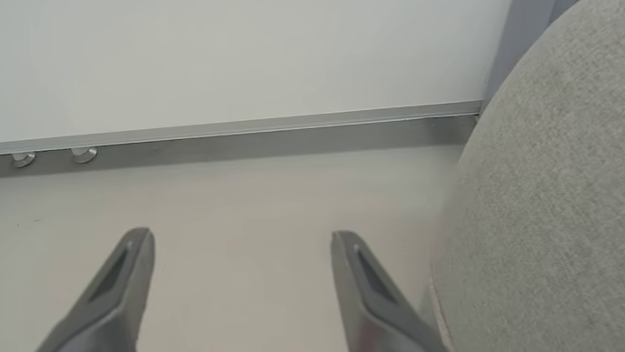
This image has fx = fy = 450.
The z-distance from the camera to the surface at 234,302 is 45.1 cm.
The distance between the lens and the grey floor at 235,197 is 56.7 cm.
In this image, the depth of the surface at 2,306 is roughly 43.7 cm.
From the viewpoint of this photo, the surface at 92,186 is 58.5 cm away.
